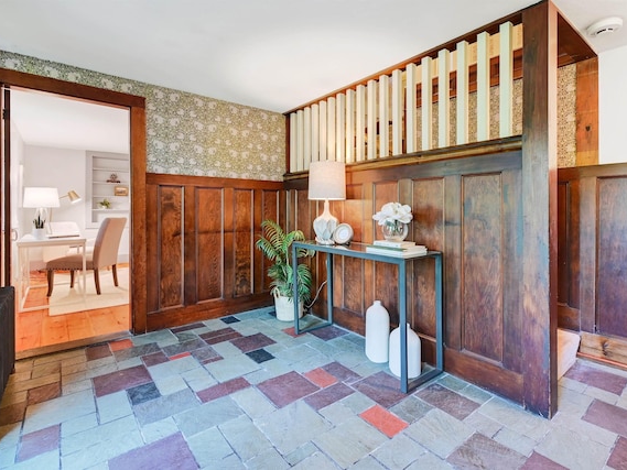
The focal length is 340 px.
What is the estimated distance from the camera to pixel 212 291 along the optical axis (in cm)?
349

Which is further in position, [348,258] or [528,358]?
[348,258]

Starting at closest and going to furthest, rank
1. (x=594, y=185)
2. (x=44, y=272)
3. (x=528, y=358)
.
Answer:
1. (x=528, y=358)
2. (x=594, y=185)
3. (x=44, y=272)

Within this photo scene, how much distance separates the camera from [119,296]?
4.37 metres

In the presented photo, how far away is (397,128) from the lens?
265 cm

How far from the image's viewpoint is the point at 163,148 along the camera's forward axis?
3.15 m

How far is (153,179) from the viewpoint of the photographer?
3.08 metres

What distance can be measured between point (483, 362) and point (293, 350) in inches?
52.7

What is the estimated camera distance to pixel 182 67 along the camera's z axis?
2.69m

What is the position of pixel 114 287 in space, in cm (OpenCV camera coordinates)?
(-278, 74, 486)

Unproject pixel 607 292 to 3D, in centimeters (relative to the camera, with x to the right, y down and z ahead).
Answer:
(213, 41, 242)

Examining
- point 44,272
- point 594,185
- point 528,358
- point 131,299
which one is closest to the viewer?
point 528,358

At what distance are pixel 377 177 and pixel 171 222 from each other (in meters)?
1.92

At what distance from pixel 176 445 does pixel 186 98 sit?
9.36 feet

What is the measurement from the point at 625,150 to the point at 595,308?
116cm

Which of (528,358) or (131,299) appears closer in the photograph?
(528,358)

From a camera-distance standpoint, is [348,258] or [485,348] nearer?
[485,348]

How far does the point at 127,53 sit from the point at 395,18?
1.86 meters

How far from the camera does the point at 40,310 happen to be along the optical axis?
3740 mm

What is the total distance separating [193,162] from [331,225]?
4.91ft

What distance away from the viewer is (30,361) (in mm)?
2554

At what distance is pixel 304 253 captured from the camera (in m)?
3.54

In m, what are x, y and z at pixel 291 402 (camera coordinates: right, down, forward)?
(-0.12, 0.95, 1.96)
